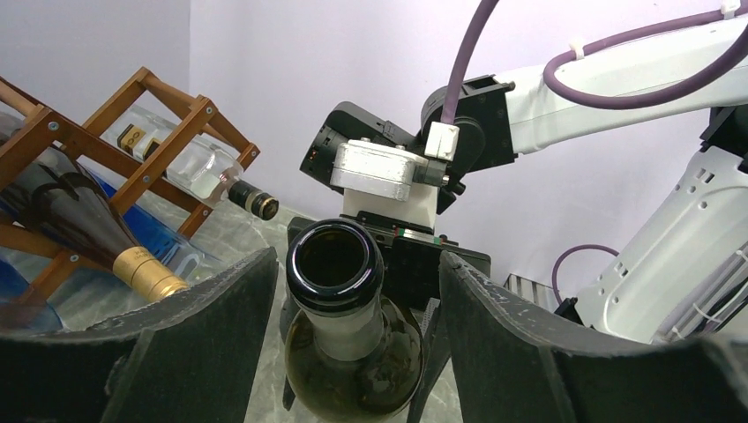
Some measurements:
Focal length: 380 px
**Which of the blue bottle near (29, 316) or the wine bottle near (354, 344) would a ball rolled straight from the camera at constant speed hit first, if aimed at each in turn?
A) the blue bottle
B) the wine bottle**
B)

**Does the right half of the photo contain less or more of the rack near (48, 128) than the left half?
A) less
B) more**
A)

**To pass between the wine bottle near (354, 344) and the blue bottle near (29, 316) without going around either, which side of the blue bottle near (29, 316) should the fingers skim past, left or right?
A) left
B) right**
B)

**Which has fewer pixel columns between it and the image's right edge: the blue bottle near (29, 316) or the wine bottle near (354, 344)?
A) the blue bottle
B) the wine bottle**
B)

